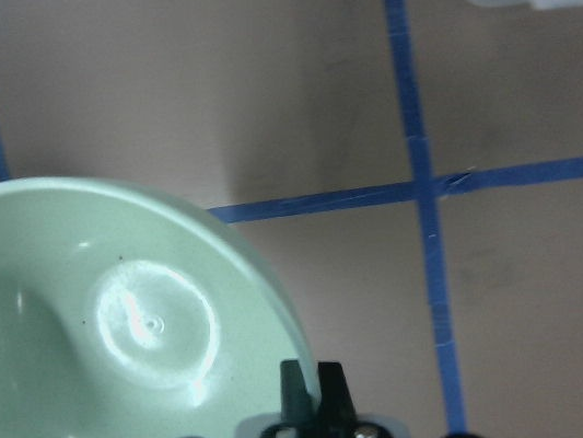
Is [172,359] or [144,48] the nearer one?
[172,359]

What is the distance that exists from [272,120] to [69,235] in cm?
12.2

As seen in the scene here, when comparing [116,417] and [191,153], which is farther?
[191,153]

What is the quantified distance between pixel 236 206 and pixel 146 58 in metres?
0.094

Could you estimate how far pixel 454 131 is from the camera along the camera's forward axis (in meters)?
0.251

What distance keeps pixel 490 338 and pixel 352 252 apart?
0.273 feet

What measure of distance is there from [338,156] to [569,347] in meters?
0.151

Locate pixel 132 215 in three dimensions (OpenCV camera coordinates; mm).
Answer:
(-56, -1, 179)

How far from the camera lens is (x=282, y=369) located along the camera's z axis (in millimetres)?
153

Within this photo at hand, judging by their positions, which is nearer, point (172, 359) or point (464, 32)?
point (172, 359)

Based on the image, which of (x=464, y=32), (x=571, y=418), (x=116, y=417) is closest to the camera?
(x=116, y=417)

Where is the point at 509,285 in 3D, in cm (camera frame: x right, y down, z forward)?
(11.0, 3.3, 26.1)

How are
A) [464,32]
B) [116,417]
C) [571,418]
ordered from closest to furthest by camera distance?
[116,417]
[464,32]
[571,418]

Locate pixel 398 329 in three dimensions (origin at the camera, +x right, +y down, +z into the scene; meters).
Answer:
(0.057, 0.059, 0.277)

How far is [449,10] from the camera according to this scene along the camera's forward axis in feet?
0.788

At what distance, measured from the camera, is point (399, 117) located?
25.5 centimetres

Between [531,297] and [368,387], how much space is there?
0.099 metres

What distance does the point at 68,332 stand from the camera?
20.6cm

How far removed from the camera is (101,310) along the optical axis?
0.680 feet

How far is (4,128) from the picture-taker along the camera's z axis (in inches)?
11.78

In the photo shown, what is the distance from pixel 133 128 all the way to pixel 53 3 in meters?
0.083

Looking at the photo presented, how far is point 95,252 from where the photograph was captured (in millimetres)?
198

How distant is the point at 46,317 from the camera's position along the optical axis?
0.201 meters
